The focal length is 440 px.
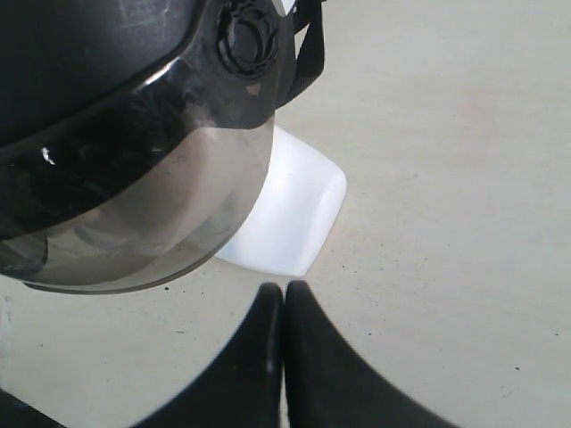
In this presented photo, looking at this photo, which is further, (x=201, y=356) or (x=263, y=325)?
(x=201, y=356)

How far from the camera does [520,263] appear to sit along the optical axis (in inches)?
15.55

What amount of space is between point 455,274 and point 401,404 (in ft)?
1.228

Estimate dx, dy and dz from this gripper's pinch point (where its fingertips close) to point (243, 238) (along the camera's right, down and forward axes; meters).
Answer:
(-0.038, 0.008, 0.292)

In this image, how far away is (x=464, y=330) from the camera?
0.387 metres

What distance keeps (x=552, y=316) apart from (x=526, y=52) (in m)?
0.285

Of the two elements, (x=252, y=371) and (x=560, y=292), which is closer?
(x=252, y=371)

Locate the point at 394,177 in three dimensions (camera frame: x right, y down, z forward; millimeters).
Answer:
(118, -19, 468)

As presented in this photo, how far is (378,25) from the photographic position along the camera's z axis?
0.567 m

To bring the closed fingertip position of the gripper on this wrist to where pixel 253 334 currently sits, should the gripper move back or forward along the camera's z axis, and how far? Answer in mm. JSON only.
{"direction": "back", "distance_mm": 32}

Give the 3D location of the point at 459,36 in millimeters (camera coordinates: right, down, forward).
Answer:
(205, -188, 521)

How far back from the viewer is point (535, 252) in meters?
0.395

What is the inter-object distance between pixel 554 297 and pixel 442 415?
13.7 cm

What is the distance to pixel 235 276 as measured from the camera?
475mm

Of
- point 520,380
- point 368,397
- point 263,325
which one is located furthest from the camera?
point 520,380

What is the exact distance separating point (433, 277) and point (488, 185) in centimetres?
10.8

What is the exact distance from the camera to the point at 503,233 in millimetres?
410

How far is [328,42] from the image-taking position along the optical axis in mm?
581

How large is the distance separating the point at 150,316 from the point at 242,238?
16.0 cm

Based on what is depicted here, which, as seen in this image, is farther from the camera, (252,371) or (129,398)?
(129,398)

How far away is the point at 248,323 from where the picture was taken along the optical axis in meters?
0.092

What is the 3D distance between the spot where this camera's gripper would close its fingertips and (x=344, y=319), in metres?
0.319

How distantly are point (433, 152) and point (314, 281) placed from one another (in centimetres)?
18.5

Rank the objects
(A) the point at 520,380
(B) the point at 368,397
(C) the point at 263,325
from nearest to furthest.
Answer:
(B) the point at 368,397
(C) the point at 263,325
(A) the point at 520,380

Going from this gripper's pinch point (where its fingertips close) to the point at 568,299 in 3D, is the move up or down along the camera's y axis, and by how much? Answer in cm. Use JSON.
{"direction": "down", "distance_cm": 5.5}

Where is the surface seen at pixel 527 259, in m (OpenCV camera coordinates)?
(0.216, 0.057, 0.394)

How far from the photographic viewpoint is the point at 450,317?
1.294 ft
